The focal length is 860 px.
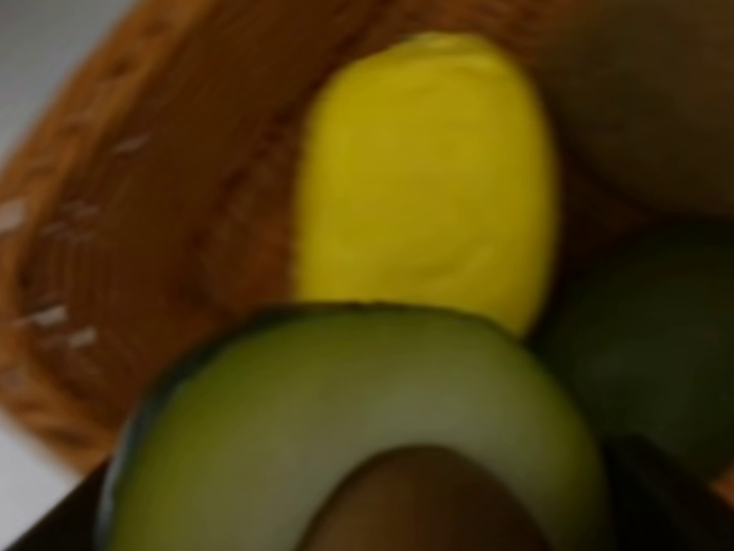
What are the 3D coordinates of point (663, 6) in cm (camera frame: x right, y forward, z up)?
(7.8, 23.1, 7.1)

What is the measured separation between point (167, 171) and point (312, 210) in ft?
0.12

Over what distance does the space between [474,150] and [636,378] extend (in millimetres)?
64

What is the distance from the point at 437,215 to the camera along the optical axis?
0.20 metres

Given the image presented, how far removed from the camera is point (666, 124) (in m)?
0.23

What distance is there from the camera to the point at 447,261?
0.20 meters

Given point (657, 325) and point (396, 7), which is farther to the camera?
point (396, 7)

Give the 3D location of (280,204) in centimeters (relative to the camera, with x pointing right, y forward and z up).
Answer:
(-2.5, 24.6, 2.0)

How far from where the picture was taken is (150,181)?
20.3 cm

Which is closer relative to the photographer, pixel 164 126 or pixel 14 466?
pixel 164 126

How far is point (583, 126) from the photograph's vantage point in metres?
0.24

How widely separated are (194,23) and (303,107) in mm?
61

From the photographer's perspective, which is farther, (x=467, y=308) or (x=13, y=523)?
(x=467, y=308)

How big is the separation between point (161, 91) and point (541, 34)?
119mm

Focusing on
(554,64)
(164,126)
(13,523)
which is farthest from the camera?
(554,64)

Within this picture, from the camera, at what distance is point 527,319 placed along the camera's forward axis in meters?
0.21

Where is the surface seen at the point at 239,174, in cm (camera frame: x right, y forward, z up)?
(-3.4, 23.3, 2.7)

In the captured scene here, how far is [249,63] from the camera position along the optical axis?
0.21 m

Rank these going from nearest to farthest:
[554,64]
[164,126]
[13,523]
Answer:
[13,523]
[164,126]
[554,64]

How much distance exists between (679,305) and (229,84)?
0.12 m

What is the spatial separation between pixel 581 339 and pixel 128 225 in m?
0.11

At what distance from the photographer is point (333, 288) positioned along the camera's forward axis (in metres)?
0.20

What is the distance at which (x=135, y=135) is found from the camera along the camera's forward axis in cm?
18.9
